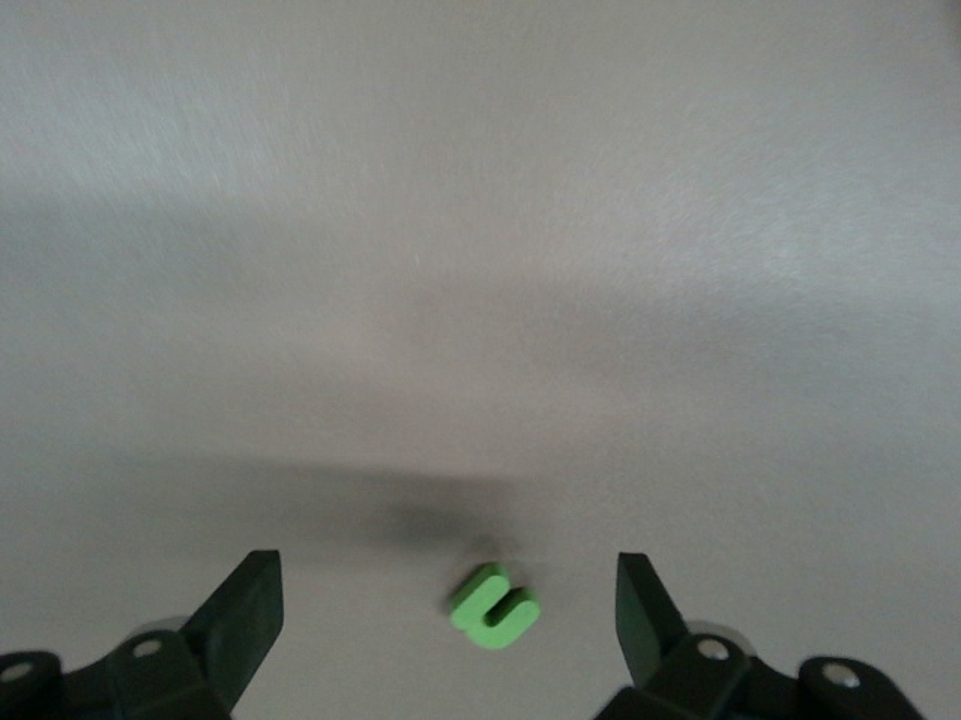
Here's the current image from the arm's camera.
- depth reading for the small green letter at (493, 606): 20.0 centimetres
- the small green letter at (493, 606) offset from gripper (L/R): 1.3 centimetres to the right
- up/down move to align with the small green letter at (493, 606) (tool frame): 2.4 centimetres down
